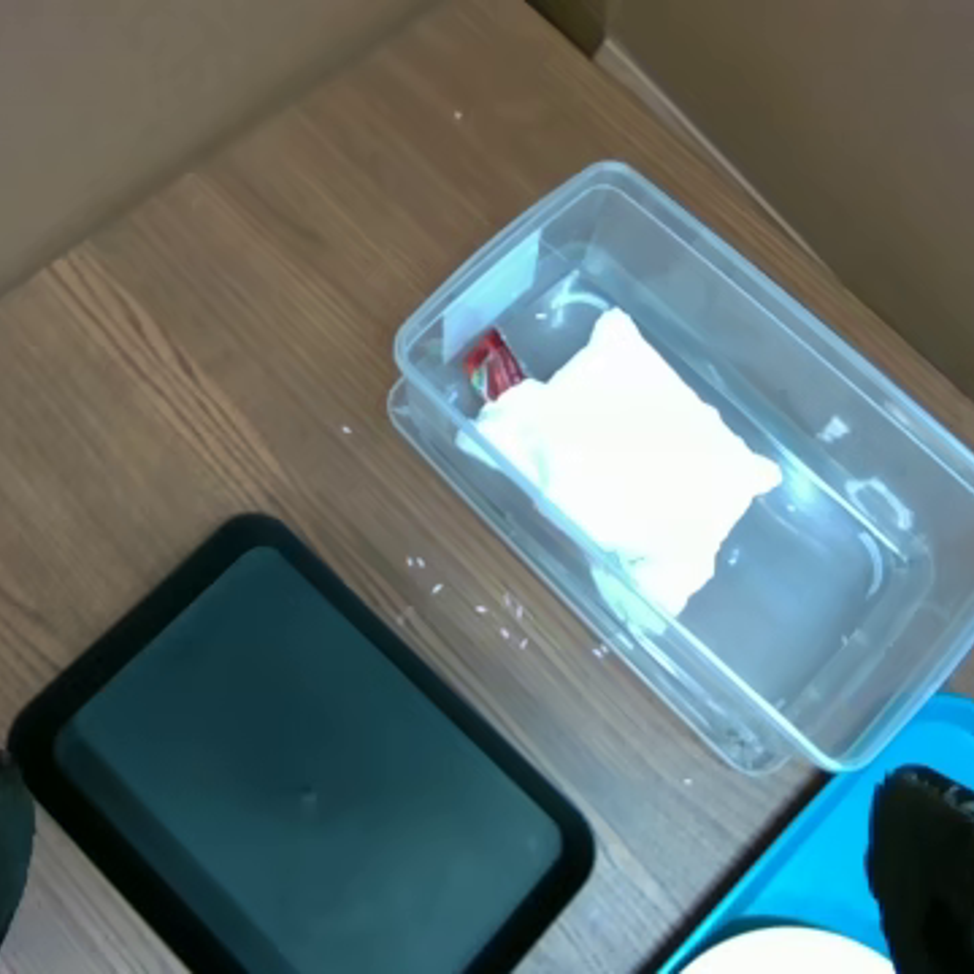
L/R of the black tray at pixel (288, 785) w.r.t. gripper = left
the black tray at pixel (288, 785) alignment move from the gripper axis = 9.2 cm to the left / 28.6 cm down
